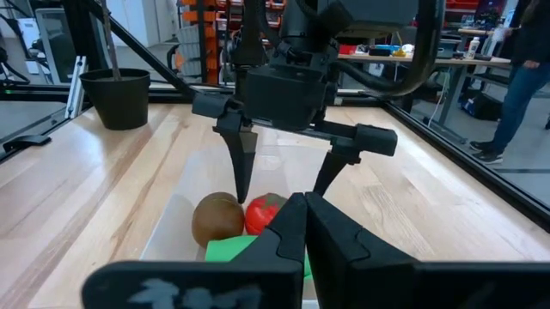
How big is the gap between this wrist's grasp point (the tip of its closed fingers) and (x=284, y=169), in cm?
33.0

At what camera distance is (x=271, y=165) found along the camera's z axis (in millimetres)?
448

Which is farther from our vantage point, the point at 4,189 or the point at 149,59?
the point at 149,59

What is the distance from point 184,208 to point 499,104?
401.2 centimetres

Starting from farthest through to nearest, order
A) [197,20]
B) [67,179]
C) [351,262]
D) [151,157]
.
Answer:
[197,20] > [151,157] > [67,179] > [351,262]

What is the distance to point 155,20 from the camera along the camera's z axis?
14.295ft

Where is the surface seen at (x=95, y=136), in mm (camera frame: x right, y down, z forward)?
(-330, -35, 503)

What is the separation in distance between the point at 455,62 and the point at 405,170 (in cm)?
232.3

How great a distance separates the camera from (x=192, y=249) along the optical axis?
0.29 m

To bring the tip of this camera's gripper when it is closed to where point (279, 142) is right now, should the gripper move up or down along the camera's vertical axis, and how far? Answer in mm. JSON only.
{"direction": "up", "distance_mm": 42}

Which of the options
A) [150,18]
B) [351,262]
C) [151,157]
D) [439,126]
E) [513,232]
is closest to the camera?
[351,262]

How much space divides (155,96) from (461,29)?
379.1 cm

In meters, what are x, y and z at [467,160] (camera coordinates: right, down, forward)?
(0.321, 0.008, 0.461)

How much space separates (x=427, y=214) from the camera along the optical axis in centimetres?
36.0

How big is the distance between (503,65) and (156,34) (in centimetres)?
455.1

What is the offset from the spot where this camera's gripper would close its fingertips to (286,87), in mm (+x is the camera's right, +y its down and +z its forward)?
(-4, -65, 82)

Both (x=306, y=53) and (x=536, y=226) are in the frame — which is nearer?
(x=306, y=53)

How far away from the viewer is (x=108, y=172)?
39.8 cm

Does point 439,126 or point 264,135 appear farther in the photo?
point 439,126

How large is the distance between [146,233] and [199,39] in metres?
2.42

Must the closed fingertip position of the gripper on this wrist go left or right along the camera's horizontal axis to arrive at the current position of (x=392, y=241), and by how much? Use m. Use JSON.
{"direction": "right", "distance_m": 0.121}

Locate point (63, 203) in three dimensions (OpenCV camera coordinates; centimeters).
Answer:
(-25.9, 5.9, 33.4)

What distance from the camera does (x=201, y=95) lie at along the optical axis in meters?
0.26

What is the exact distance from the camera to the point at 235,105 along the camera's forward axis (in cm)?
27.4

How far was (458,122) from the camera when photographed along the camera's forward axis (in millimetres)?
3168

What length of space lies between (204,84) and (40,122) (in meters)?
0.38

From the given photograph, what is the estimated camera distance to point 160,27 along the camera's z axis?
4453 mm
